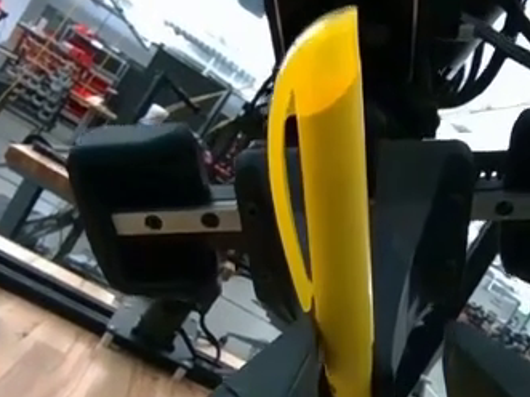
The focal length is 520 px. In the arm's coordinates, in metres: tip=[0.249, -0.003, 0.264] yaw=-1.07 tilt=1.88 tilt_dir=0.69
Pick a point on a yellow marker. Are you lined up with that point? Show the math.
Yellow marker: at (317, 87)
Where the gripper would land if lowered straight down: (375, 373)
Gap right in the picture ≈ -0.035 m
Gap up in the picture ≈ -0.026 m (as if seen from straight overhead; perspective puts the point's pixel above the landing spot)
Picture right, in the arm's axes = (cos(yaw), sin(yaw)) = (cos(-1.07), sin(-1.07)) = (0.480, -0.877)
Picture up, in the arm's axes = (-sin(yaw), cos(yaw)) = (0.877, 0.480)
Move = gap right · picture right + gap up · picture up = -0.035 · (0.480, -0.877) + (-0.026) · (0.877, 0.480) = (-0.040, 0.018) m
New position = tip + move = (0.249, -0.003) + (-0.040, 0.018) = (0.209, 0.015) m
Distance to move = √((-0.040)² + 0.018²) = 0.044 m
Lined up (within 0.02 m)? 0.044 ≥ 0.02, so no
